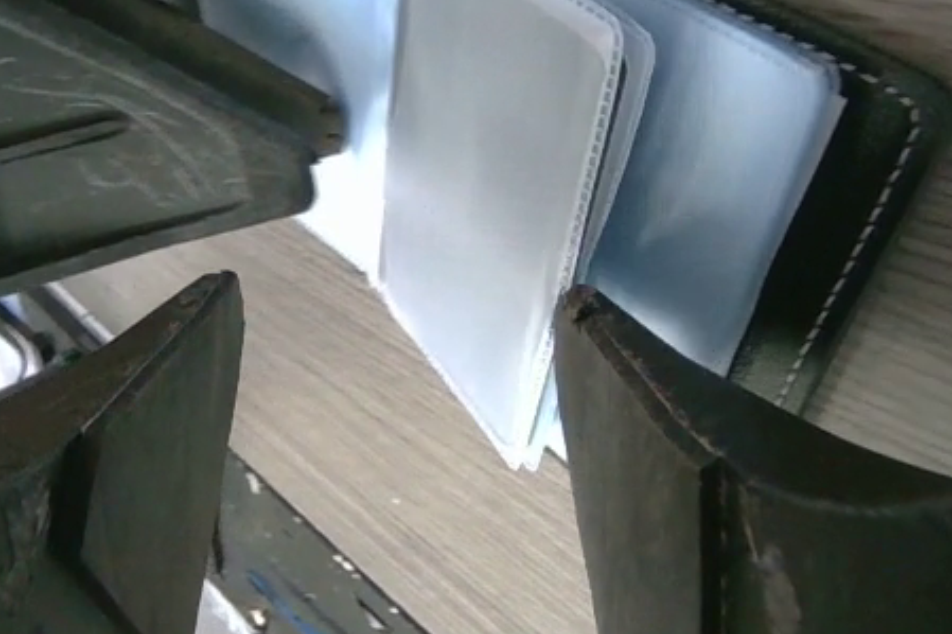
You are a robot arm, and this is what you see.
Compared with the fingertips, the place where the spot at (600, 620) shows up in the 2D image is lower.
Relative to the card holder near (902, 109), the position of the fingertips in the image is lower.
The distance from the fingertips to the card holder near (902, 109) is 79 mm.
